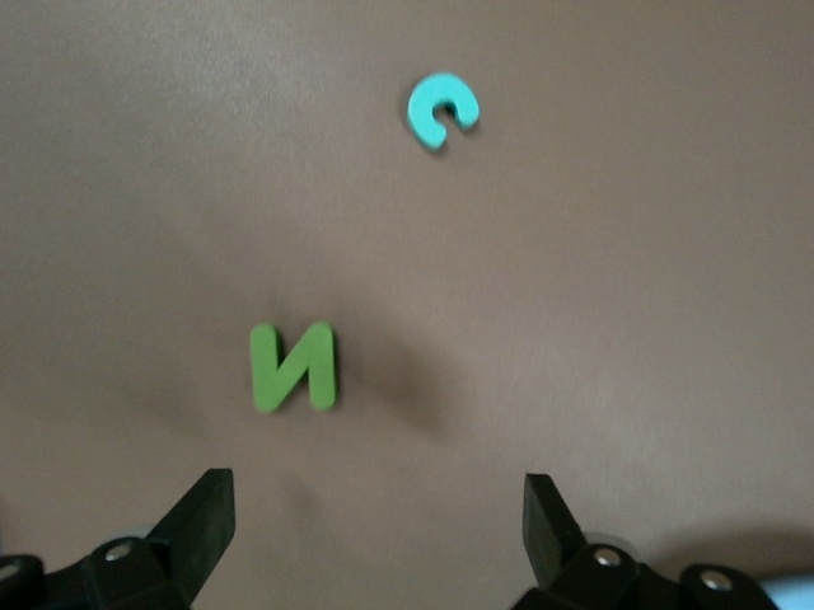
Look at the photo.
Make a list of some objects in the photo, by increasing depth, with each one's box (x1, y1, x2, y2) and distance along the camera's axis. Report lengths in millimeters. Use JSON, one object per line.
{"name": "light blue object", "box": [407, 72, 479, 150], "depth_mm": 178}
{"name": "green letter n", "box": [251, 322, 337, 413], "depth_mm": 183}

